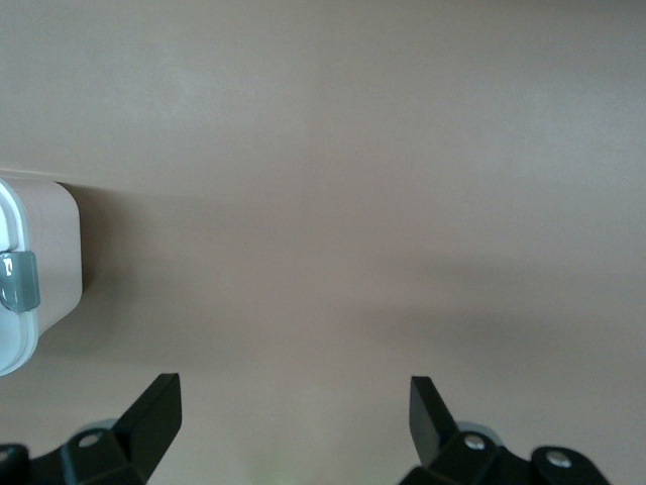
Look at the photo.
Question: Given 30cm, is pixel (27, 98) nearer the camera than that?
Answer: no

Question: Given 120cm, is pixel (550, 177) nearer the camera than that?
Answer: yes

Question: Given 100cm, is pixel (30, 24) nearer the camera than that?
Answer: yes

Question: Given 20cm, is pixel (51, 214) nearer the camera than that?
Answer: no

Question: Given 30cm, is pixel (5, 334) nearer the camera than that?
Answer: no

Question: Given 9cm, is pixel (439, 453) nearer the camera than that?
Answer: no

